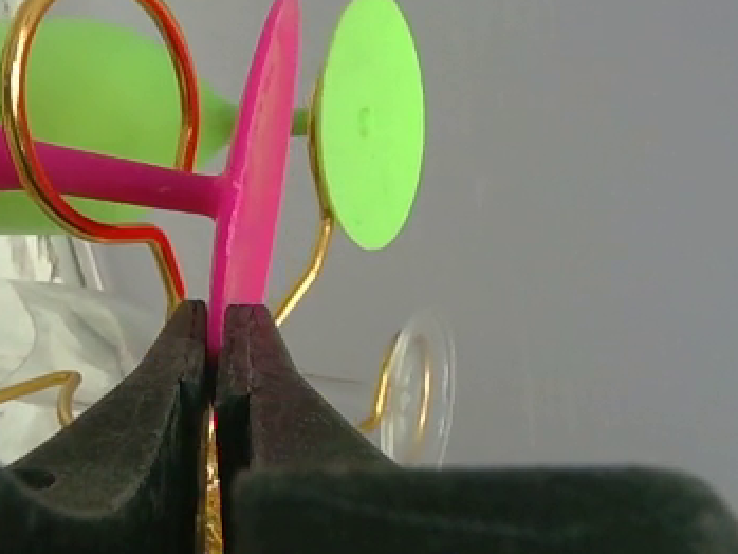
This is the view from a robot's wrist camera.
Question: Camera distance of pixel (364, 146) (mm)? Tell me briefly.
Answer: 244 mm, roughly.

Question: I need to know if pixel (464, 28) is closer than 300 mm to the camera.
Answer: No

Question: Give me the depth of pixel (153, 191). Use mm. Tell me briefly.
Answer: Depth: 145 mm.

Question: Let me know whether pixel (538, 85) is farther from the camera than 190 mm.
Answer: Yes

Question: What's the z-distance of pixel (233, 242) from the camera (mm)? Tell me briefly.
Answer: 135 mm.

